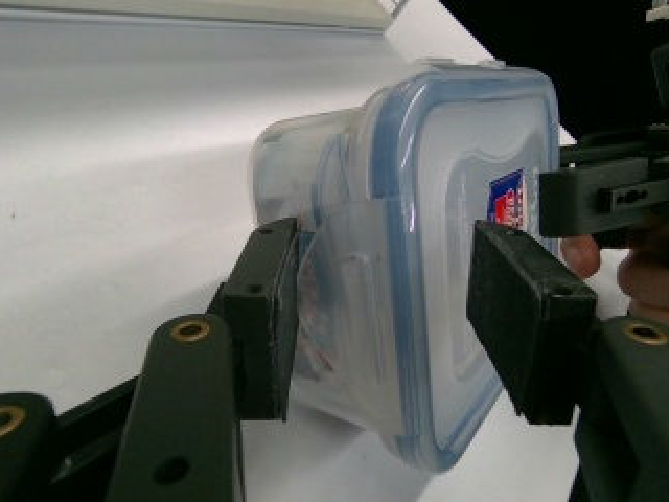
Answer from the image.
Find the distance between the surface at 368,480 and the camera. 13.7 centimetres
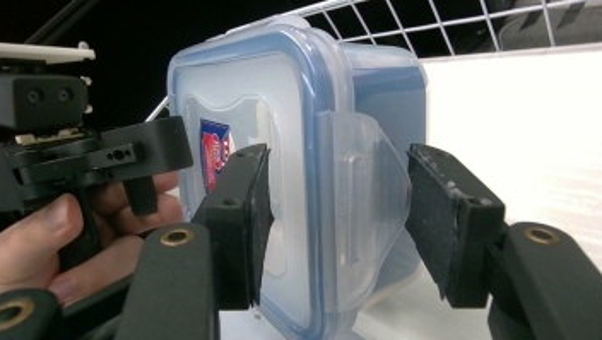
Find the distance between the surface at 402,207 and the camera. 10.4 centimetres
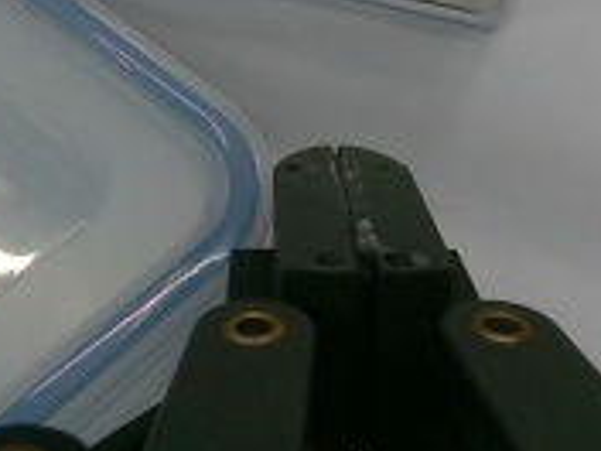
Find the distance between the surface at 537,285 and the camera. 13.9 centimetres
